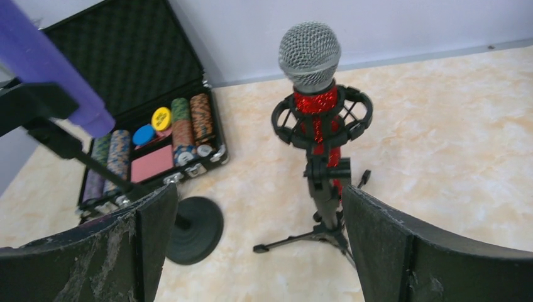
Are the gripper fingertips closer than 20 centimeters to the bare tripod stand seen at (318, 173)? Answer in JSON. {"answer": true}
